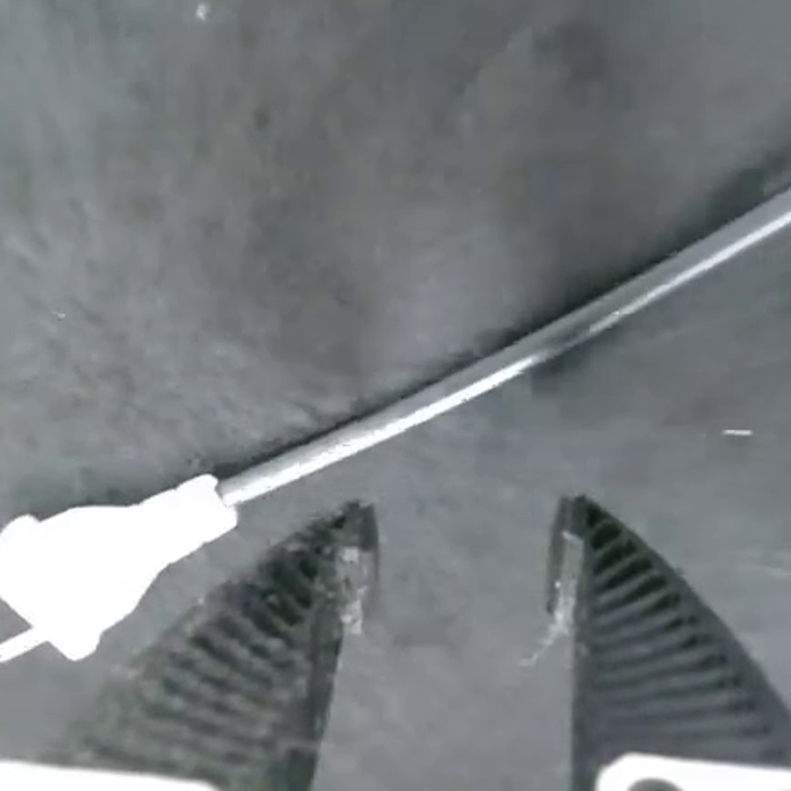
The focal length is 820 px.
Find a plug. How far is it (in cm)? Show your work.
Pixel: (89, 572)
Edge pixels: (53, 518), (134, 609)
Apparent size = sqrt((134 - 53)^2 + (609 - 518)^2) = 122 px
Actual size ≈ 2.3 cm
Distance from the camera = focal length * actual size / apparent size = 820 * 2.3 / 122 = 15.5 cm
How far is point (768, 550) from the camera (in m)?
0.165
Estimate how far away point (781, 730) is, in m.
0.086
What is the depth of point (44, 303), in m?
0.139
